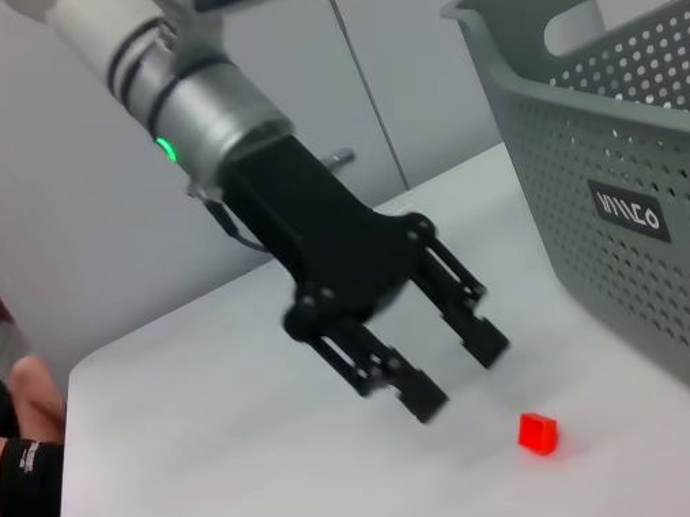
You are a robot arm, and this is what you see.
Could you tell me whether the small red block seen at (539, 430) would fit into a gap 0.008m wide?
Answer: No
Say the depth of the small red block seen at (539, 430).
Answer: 0.412m
